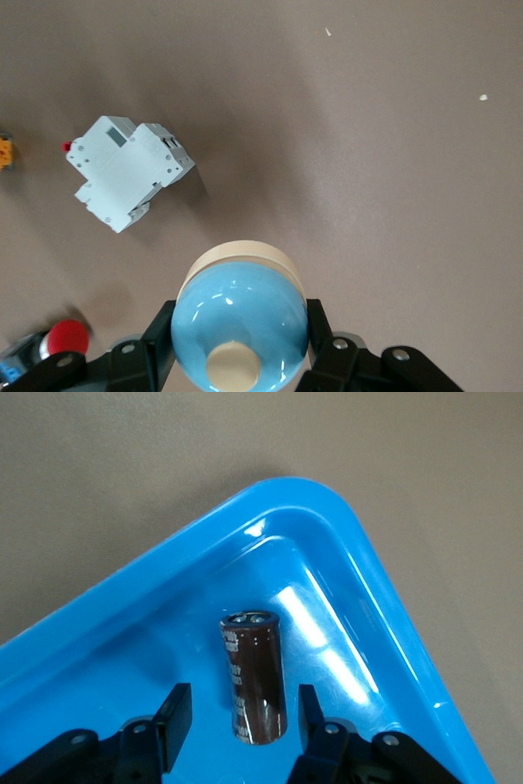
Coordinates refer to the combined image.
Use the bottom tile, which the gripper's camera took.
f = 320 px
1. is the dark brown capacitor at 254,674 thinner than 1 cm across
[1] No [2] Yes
1
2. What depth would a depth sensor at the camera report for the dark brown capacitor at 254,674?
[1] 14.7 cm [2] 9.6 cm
1
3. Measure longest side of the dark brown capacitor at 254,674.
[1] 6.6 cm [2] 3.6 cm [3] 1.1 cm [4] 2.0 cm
1
